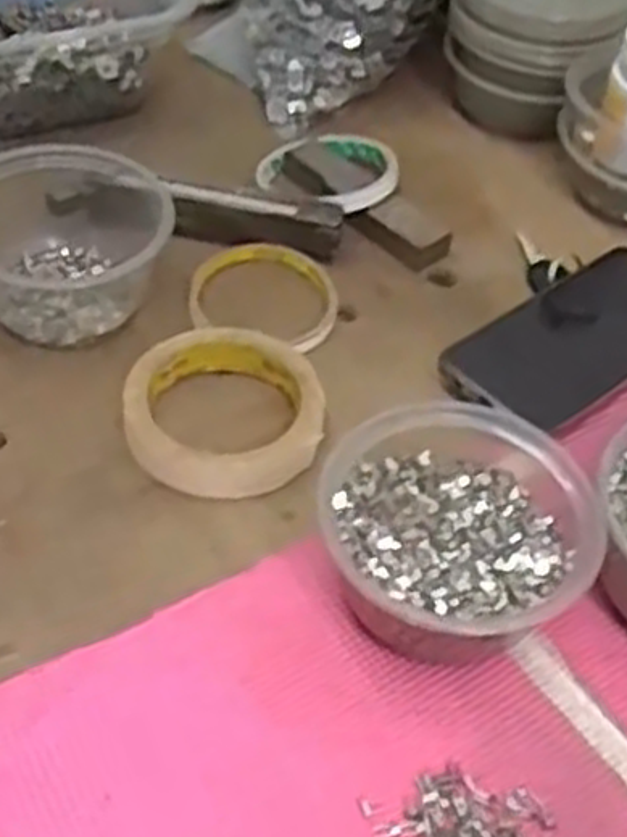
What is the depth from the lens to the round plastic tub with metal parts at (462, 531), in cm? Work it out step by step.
Edge pixels: (318, 528), (606, 528)
Real size across the view ≈ 12.4 cm
Apparent size = 606 - 318 = 288 px
Focal length ≈ 1140 px
Distance = focal length × real size / apparent size = 1140 × 12.4 / 288 = 49.1 cm
